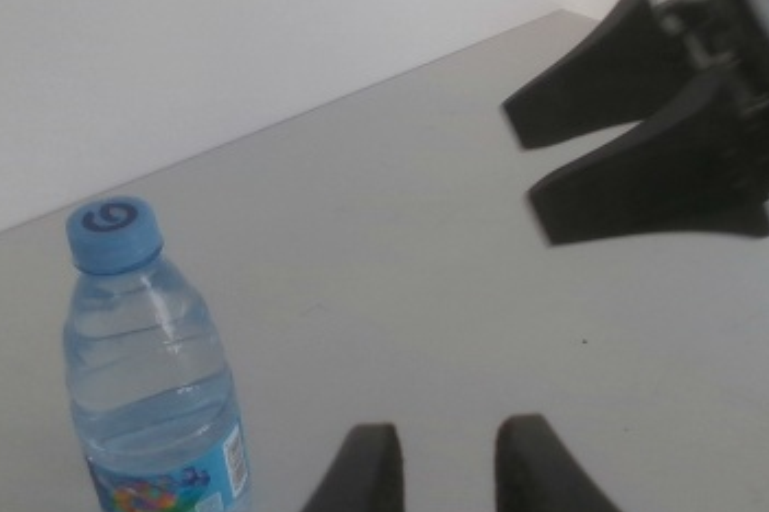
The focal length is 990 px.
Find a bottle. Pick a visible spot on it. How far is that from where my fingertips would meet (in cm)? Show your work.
Where the fingertips would meet: at (463, 492), depth ≈ 11.9 cm
Bottle: at (154, 408), depth ≈ 39.5 cm
Ahead = object depth - fingertip depth = 39.5 - 11.9 = 27.6 cm
Right of the fingertips ≈ -11.3 cm
Down from the fingertips ≈ 3.8 cm
Straight-line distance = √(ahead² + right² + down²) = √(27.6² + (-11.3)² + 3.8²) = 30.1 cm
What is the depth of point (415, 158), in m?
0.74
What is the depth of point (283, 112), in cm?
78.7
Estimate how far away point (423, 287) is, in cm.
60.0
